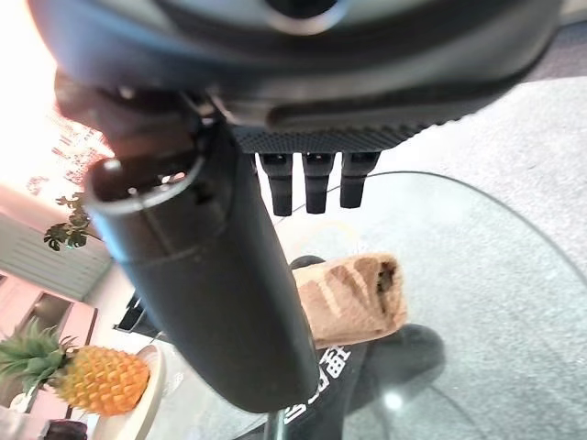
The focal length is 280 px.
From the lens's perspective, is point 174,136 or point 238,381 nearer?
point 174,136

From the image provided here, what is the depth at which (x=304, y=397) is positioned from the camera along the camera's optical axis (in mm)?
97

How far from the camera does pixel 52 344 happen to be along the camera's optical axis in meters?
0.397

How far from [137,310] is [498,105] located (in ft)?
4.031

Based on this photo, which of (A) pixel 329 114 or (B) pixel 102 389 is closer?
(A) pixel 329 114

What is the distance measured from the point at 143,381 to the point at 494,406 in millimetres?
531

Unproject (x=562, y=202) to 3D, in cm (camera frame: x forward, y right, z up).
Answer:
(48.4, 47.8, 4.6)

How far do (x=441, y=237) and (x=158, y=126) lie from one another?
66.5cm

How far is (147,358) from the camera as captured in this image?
483 millimetres

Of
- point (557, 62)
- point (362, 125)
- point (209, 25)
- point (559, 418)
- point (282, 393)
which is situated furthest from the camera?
point (557, 62)

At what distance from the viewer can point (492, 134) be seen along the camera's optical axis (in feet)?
2.251

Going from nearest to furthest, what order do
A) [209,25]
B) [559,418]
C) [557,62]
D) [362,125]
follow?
[209,25], [362,125], [559,418], [557,62]

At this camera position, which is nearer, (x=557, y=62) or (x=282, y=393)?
(x=282, y=393)

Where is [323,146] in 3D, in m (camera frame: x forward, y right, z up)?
(0.078, 0.009, 0.023)

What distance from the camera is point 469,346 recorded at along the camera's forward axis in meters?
0.448

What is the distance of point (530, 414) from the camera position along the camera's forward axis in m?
0.351

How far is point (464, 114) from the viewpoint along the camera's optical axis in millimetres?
60

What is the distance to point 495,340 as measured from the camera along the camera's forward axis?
428 millimetres

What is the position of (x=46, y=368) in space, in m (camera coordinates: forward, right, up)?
(0.378, -0.341, -0.194)

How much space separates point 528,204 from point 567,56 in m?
0.447

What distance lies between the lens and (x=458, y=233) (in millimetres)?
590

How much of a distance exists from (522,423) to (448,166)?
578mm
